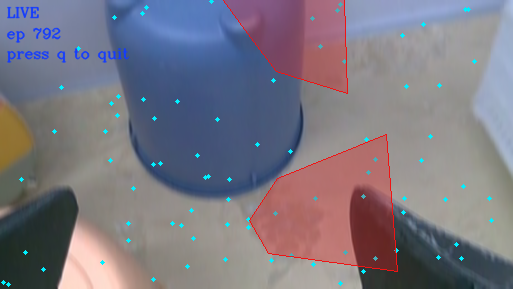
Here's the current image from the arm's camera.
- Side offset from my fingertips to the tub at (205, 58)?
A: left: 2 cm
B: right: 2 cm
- A: left: 2 cm
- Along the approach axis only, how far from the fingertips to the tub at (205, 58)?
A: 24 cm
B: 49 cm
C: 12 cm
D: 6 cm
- A: 24 cm
